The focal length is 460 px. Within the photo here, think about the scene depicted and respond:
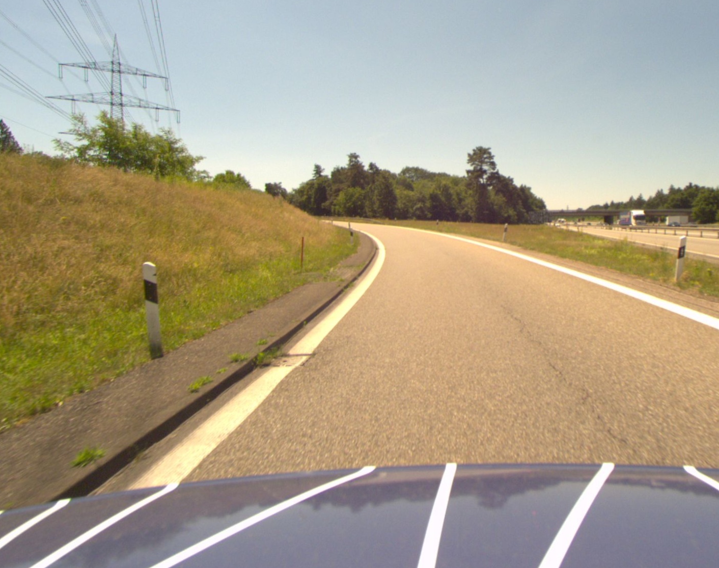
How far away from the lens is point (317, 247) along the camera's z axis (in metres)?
23.3

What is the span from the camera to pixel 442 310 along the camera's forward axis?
28.1 ft

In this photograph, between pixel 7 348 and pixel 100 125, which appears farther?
pixel 100 125

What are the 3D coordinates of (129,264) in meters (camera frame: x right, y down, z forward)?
(-4.59, -0.49, 10.83)

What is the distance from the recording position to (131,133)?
29.0 meters

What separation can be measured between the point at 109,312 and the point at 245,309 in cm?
202

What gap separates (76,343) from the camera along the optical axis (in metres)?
7.06

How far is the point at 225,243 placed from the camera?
609 inches

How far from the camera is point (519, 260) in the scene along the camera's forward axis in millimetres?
15891

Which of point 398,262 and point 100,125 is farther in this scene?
point 100,125

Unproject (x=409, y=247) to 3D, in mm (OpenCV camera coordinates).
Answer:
(2993, -2036, 25807)

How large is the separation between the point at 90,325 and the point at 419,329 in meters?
4.44

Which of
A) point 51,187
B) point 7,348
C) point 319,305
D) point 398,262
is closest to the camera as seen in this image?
point 7,348

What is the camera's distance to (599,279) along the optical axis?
1027 centimetres

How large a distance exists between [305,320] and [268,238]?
40.7 ft

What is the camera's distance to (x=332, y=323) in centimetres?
832

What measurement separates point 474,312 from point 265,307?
3970mm

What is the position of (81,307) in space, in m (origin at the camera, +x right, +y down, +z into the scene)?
(-3.84, 0.27, 7.72)

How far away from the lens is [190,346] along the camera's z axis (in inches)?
264

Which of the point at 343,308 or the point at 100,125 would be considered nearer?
the point at 343,308

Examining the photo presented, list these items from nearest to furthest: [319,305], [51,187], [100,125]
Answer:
1. [319,305]
2. [51,187]
3. [100,125]

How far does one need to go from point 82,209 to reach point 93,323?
21.4ft

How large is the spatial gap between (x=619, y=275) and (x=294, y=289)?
26.8 feet
